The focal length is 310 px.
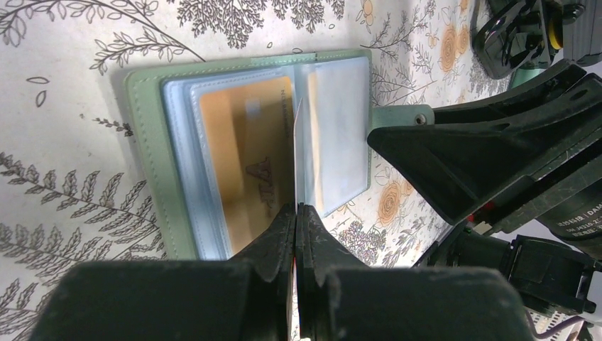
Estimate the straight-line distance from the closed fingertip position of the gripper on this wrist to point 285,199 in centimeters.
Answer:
1.7

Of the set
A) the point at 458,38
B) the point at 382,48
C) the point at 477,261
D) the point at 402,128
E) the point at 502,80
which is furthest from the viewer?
the point at 502,80

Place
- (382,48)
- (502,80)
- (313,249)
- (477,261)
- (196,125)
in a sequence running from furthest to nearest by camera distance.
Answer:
(502,80)
(477,261)
(382,48)
(196,125)
(313,249)

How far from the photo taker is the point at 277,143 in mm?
153

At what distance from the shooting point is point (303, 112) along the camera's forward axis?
165 millimetres

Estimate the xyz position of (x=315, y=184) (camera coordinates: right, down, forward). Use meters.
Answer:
(0.008, 0.006, 0.184)

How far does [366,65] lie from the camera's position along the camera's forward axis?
0.199 meters

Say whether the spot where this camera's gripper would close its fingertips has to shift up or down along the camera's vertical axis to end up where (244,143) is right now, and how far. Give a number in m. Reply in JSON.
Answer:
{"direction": "up", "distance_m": 0.033}

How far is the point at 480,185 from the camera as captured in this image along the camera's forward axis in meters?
0.179

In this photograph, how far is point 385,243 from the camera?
29.3 centimetres

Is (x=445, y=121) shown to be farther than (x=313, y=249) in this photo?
Yes

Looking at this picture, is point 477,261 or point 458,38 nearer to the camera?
point 458,38

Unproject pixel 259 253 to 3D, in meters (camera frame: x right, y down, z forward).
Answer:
(-0.012, 0.022, 0.084)

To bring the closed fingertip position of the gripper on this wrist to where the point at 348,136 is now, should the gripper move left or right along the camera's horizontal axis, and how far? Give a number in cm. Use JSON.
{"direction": "right", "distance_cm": 3.2}

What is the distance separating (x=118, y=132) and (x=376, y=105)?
17.8 centimetres

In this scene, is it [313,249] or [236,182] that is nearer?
[313,249]

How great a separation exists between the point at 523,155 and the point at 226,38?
161 mm

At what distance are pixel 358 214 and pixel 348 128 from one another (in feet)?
0.265

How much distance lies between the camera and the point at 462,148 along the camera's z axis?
17.8cm

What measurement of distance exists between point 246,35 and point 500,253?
1.393 ft

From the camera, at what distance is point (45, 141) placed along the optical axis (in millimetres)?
97

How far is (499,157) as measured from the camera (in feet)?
0.552

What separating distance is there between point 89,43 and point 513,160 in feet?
0.655

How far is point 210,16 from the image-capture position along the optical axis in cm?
12.8

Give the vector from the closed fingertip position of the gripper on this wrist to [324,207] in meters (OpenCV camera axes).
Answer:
(0.017, 0.003, 0.049)

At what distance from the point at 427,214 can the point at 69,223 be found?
0.345 m

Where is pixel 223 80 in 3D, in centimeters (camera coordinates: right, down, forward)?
(-3.3, -3.8, 12.6)
